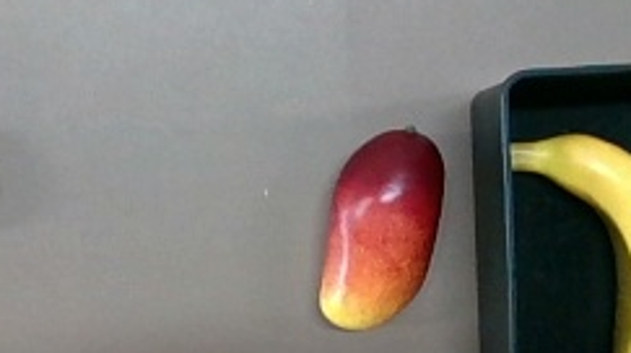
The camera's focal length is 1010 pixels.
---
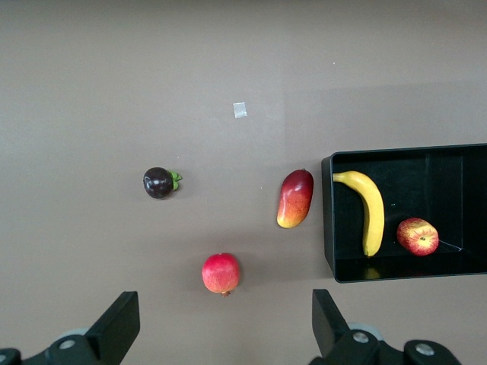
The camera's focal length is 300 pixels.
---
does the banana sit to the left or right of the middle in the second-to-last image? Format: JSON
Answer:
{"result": "right"}
